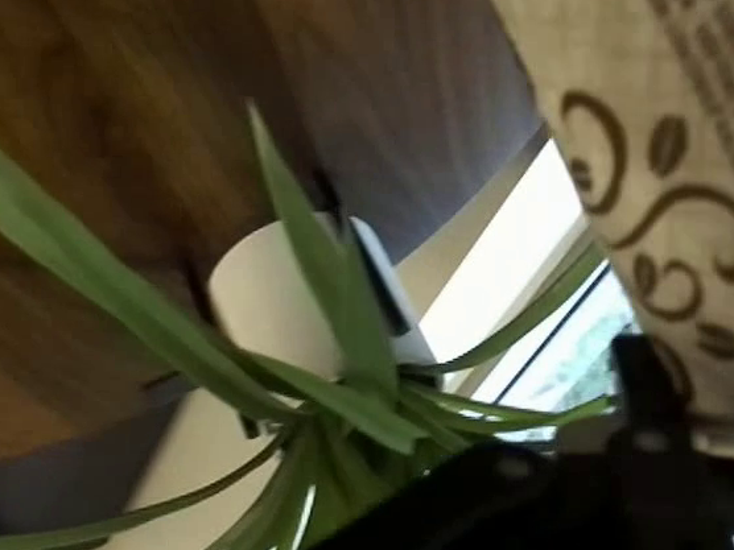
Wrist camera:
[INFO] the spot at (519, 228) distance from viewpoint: 99.1 centimeters
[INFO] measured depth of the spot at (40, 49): 42.9 centimeters
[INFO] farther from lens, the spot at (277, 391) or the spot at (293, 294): the spot at (293, 294)
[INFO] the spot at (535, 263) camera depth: 105.4 centimeters
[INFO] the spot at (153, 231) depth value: 54.2 centimeters
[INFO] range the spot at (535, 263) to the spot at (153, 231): 59.3 centimeters
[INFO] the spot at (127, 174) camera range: 50.2 centimeters
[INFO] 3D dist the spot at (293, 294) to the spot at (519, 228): 52.3 centimeters
